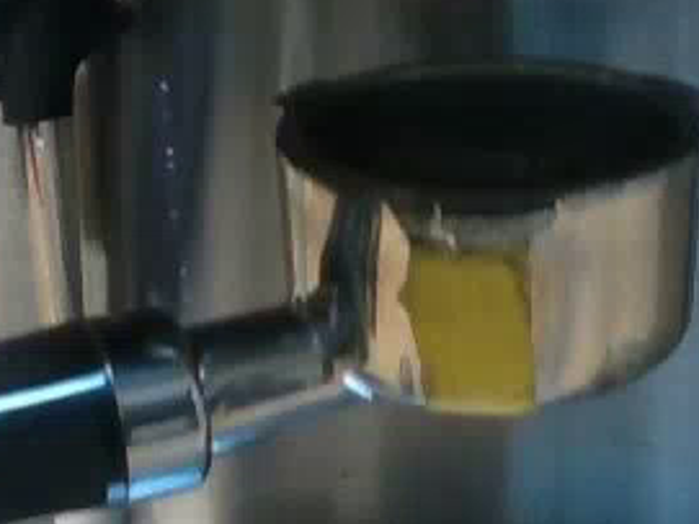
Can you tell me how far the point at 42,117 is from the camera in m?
0.27

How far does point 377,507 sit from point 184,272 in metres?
0.06

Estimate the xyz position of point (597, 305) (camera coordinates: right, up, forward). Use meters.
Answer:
(0.034, -0.006, 0.215)

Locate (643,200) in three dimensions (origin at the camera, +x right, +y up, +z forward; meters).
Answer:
(0.039, 0.008, 0.211)

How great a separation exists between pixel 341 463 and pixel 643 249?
0.349 feet

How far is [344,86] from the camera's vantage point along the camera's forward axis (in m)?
0.25

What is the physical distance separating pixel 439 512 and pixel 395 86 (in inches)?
3.74

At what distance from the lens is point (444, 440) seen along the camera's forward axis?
0.982 ft

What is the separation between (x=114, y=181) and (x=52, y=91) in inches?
1.00

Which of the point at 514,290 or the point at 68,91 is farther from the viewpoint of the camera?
the point at 68,91

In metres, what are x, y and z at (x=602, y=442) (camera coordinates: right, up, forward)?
(0.048, -0.034, 0.296)

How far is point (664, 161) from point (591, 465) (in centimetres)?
9.7

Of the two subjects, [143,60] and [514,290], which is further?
[143,60]

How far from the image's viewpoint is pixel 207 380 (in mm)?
221

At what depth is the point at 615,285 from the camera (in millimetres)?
215

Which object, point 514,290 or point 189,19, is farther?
point 189,19

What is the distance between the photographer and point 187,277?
29.3 cm

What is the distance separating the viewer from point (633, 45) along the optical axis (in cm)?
26.6

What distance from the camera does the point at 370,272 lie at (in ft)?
0.71

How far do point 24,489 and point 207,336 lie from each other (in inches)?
1.33

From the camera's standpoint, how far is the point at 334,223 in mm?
219
